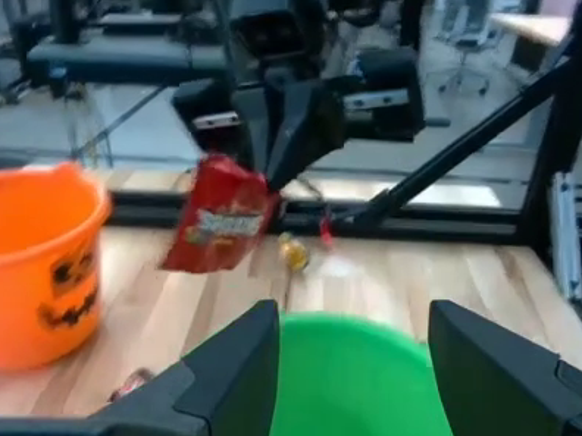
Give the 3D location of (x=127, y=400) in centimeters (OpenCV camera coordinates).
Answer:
(-2.2, 2.4, 6.4)

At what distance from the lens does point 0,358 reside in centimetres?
39.7

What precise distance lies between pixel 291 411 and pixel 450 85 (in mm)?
4093

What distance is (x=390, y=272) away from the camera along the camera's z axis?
552 mm

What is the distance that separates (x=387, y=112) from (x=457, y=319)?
259mm

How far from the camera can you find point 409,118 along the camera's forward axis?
32.9 cm

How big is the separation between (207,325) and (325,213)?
0.23 m

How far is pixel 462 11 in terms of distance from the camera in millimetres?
4019

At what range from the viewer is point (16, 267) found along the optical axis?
343 millimetres

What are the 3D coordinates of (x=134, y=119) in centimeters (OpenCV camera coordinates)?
(-115.5, -72.6, 360.8)

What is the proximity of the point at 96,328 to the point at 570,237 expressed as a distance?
0.52 metres

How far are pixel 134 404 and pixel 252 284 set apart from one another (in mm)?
473

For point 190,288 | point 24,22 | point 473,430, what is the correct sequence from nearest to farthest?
point 473,430 < point 190,288 < point 24,22

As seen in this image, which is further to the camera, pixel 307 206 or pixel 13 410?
pixel 307 206

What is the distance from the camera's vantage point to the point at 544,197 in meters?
0.57

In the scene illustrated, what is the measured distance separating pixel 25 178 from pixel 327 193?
0.40 meters

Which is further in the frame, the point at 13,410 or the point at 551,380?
the point at 13,410

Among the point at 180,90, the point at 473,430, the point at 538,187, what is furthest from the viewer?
the point at 538,187

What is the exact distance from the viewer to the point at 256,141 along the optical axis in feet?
1.06

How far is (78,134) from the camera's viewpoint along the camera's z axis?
3.723 feet

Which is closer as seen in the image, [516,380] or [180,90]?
[516,380]

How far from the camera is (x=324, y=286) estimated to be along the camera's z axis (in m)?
0.53

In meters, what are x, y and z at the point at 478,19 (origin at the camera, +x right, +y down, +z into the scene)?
(1.595, -1.684, 4.020)
